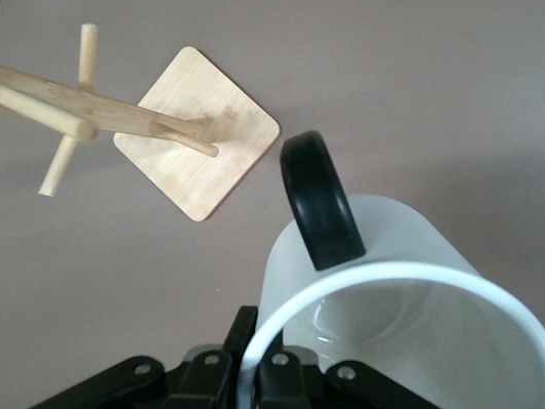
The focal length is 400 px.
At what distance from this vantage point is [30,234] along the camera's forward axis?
1.836ft

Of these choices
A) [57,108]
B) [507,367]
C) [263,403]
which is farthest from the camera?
[57,108]

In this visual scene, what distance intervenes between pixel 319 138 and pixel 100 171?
0.48m

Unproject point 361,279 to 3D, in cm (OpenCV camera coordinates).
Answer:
(2.4, 2.0, 10.8)

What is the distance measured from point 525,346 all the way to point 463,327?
0.04 meters

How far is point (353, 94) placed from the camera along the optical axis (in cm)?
46.2

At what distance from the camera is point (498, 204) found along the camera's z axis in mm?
442

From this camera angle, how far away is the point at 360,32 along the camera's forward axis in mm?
455

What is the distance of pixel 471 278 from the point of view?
10.5cm

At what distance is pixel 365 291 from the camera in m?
0.20

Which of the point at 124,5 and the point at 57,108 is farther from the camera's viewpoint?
the point at 124,5

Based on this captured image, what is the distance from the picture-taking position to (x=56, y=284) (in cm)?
55.8

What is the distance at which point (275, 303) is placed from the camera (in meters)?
0.12

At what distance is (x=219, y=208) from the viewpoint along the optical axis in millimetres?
505

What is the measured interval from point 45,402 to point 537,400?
0.14 m

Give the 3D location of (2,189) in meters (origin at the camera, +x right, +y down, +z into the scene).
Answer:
(-0.378, -0.022, 0.562)

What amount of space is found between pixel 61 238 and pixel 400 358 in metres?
0.50

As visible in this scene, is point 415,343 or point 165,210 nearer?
point 415,343

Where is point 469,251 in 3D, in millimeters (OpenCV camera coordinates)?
(228, 54, 453)

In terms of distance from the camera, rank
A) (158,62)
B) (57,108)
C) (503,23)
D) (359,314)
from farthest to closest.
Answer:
(158,62) > (503,23) > (359,314) > (57,108)

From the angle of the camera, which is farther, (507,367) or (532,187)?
(532,187)

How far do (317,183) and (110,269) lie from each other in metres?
0.50

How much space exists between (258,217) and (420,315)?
0.32 meters
